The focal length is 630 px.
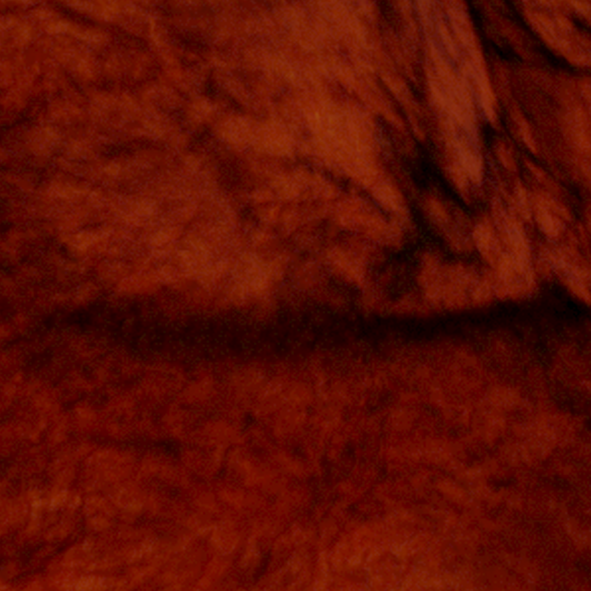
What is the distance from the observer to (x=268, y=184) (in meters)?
1.60

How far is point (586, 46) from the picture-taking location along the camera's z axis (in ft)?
9.50

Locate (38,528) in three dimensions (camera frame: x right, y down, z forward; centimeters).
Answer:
(-58, 54, 151)

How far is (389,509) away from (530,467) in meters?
0.68

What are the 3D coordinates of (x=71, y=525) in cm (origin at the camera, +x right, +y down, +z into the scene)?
(-52, 54, 155)

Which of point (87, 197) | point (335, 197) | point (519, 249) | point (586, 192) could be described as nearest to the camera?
point (87, 197)

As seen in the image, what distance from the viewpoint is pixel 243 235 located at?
1599mm

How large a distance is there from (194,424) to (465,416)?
0.99 meters

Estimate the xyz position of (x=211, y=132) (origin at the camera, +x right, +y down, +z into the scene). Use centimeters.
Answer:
(-19, -39, 153)

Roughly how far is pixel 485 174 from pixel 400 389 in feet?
2.84

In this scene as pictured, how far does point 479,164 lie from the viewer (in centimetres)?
226

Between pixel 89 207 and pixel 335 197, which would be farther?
pixel 335 197

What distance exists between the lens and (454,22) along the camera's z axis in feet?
7.82

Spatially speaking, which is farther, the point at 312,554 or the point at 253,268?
the point at 312,554

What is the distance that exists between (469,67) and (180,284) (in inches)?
60.5

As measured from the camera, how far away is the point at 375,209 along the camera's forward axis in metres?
1.81

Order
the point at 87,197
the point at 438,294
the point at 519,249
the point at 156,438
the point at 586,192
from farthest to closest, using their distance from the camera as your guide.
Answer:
the point at 586,192 → the point at 519,249 → the point at 438,294 → the point at 156,438 → the point at 87,197

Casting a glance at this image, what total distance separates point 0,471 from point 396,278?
1.15m

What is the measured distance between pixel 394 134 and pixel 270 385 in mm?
860

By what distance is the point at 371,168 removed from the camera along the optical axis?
1834mm

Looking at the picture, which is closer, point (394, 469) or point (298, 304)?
point (298, 304)

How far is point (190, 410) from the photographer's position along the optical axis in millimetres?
1634

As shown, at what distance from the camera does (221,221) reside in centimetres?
156
